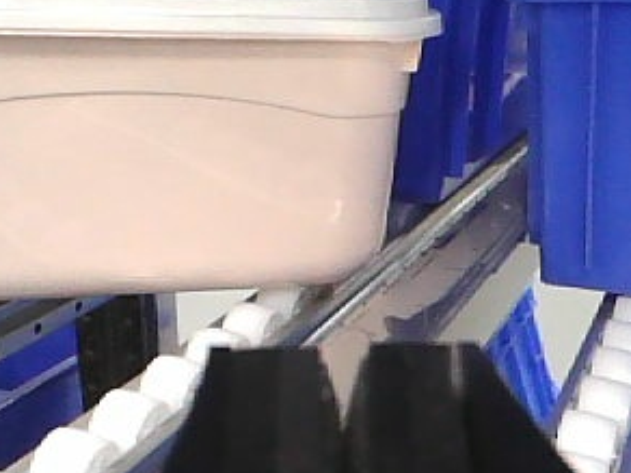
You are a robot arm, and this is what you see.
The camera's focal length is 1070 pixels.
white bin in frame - Yes.
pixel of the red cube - Not found.
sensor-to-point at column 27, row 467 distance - 0.401 m.
